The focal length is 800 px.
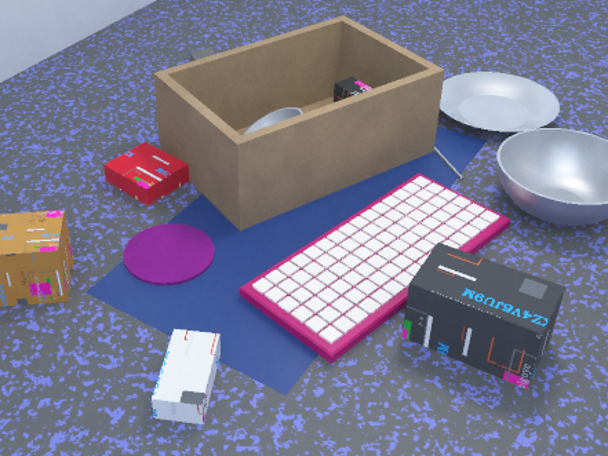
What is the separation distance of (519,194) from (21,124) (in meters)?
0.678

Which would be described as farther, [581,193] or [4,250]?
[581,193]

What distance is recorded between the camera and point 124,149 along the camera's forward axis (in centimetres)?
106.3

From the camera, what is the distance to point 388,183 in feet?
3.325

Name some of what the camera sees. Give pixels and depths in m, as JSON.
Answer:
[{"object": "box", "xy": [10, 259], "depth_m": 0.785}, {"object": "plate", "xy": [498, 102], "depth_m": 1.169}, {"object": "keyboard", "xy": [368, 265], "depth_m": 0.867}]

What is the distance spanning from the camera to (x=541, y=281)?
0.772 meters

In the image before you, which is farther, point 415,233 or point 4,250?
point 415,233

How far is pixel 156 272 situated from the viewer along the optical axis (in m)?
0.867

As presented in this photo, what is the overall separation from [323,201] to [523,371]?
1.073ft

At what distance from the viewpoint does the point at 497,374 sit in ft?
2.537

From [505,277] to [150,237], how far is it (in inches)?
15.33

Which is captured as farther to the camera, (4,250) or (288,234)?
(288,234)

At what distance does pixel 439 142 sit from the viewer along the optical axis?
3.577 feet

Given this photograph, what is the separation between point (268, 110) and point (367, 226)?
28.3 centimetres

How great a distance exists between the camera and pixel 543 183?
1.012 metres

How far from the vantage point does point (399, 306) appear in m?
0.830

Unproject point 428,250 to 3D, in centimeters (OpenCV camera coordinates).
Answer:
(13.3, 2.3, 88.9)

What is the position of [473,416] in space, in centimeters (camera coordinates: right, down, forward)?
(14.9, 16.7, 73.9)
